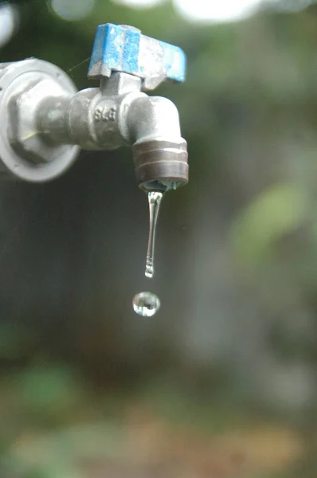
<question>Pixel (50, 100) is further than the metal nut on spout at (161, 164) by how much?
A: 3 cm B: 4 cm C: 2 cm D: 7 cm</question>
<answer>B</answer>
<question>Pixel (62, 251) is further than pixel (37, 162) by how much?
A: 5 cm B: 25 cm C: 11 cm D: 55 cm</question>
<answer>A</answer>
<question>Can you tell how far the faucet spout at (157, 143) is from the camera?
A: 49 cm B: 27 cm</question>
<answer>B</answer>
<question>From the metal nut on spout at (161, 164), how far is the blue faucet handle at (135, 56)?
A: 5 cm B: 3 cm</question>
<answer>A</answer>
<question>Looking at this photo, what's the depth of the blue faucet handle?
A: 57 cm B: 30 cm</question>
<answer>B</answer>
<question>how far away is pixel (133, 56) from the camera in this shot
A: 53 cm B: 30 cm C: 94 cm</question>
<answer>B</answer>
